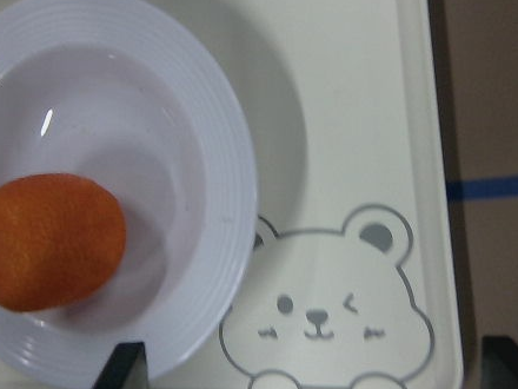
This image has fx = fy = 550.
Query: Could you estimate how far the tray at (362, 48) is from the fingertips of the gripper?
A: 26 centimeters B: 17 centimeters
Result: B
Query: I want to know the distance between the gripper fingertips and the plate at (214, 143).
A: 14 centimeters B: 24 centimeters
Result: A
